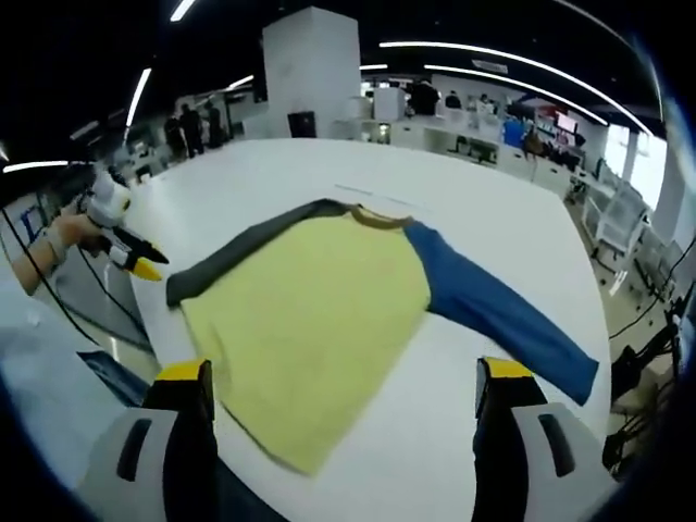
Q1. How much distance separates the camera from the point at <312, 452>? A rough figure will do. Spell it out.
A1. fifteen centimetres

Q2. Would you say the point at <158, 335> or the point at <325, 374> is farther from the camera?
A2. the point at <158, 335>

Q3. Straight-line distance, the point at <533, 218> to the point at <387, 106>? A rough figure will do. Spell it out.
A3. two hundred twenty-three centimetres

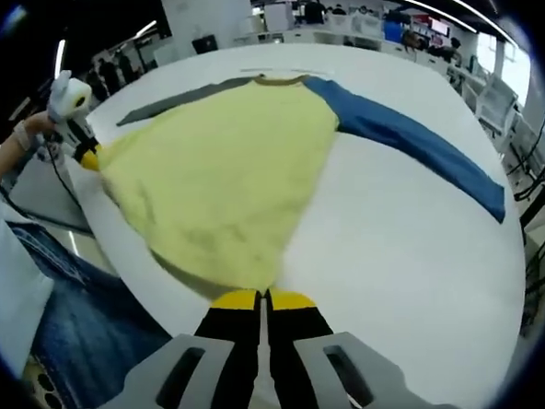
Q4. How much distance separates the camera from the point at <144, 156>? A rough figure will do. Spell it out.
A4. twenty-seven centimetres

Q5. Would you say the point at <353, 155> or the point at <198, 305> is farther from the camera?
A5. the point at <353, 155>

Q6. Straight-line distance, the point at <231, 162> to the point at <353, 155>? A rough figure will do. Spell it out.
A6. fourteen centimetres

